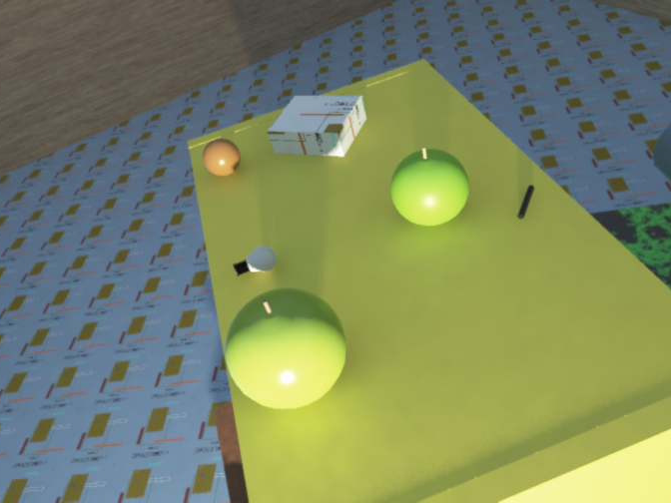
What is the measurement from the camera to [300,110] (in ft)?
2.036

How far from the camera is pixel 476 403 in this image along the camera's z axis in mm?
354

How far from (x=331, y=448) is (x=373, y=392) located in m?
0.047

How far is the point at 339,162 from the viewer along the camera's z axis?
0.584 metres

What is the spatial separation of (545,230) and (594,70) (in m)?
2.415

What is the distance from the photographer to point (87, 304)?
212.3cm

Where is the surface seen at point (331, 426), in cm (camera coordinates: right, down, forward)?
(-0.3, 11.5, 36.7)

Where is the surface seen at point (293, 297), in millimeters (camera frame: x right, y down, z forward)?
(-27, 30, 359)

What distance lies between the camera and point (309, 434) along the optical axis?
366 mm

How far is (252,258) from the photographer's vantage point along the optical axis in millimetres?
476

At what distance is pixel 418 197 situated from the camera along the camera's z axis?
44.5 centimetres

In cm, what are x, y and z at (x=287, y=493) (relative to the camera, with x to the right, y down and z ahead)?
(-2.9, 14.7, 34.1)

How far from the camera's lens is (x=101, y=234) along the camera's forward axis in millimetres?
2441

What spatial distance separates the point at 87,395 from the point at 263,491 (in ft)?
5.461

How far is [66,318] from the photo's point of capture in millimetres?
2093
